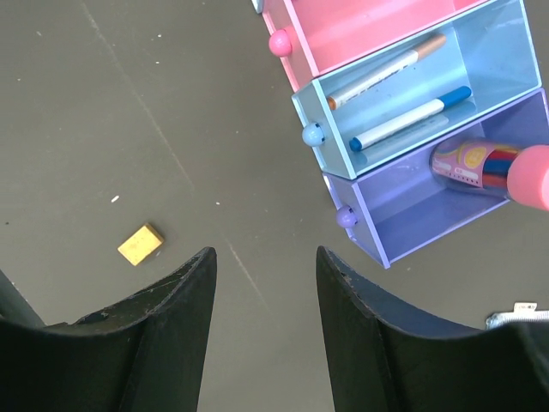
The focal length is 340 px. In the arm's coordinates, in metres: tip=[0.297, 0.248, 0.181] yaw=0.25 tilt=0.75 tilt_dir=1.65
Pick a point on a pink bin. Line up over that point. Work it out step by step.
Pink bin: pixel (319, 36)
Going straight down, the gripper lands at: (240, 206)
Gap right in the picture ≈ 0.069 m
Gap up in the picture ≈ 0.149 m
Picture right, in the arm's axes = (cos(yaw), sin(yaw)) = (cos(0.25), sin(0.25)) = (0.969, 0.247)
Picture up, in the arm's axes = (-sin(yaw), cos(yaw)) = (-0.247, 0.969)
Move = gap right × picture right + gap up × picture up = 0.069 × (0.969, 0.247) + 0.149 × (-0.247, 0.969) = (0.030, 0.161) m
Target = tip + move = (0.297, 0.248) + (0.030, 0.161) = (0.327, 0.409) m
Length of the move = √(0.030² + 0.161²) = 0.164 m
Already lined up (within 0.02 m)? 0.164 ≥ 0.02, so no
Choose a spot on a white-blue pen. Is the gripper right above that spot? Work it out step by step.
White-blue pen: pixel (450, 99)
Going straight down, the gripper lands at: (240, 206)
Gap right in the picture ≈ 0.192 m
Gap up in the picture ≈ 0.100 m
Picture right, in the arm's axes = (cos(yaw), sin(yaw)) = (cos(0.25), sin(0.25)) = (0.969, 0.247)
Picture up, in the arm's axes = (-sin(yaw), cos(yaw)) = (-0.247, 0.969)
Move = gap right × picture right + gap up × picture up = 0.192 × (0.969, 0.247) + 0.100 × (-0.247, 0.969) = (0.161, 0.144) m
Target = tip + move = (0.297, 0.248) + (0.161, 0.144) = (0.458, 0.392) m
Length of the move = √(0.161² + 0.144²) = 0.216 m
Lined up (within 0.02 m)? 0.216 ≥ 0.02, so no
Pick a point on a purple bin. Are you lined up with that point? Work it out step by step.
Purple bin: pixel (395, 209)
Going straight down, the gripper lands at: (240, 206)
Gap right in the picture ≈ 0.152 m
Gap up in the picture ≈ -0.005 m
Picture right, in the arm's axes = (cos(yaw), sin(yaw)) = (cos(0.25), sin(0.25)) = (0.969, 0.247)
Picture up, in the arm's axes = (-sin(yaw), cos(yaw)) = (-0.247, 0.969)
Move = gap right × picture right + gap up × picture up = 0.152 × (0.969, 0.247) + (-0.005) × (-0.247, 0.969) = (0.149, 0.033) m
Target = tip + move = (0.297, 0.248) + (0.149, 0.033) = (0.446, 0.281) m
Length of the move = √(0.149² + 0.033²) = 0.153 m
Lined up (within 0.02 m)? 0.153 ≥ 0.02, so no
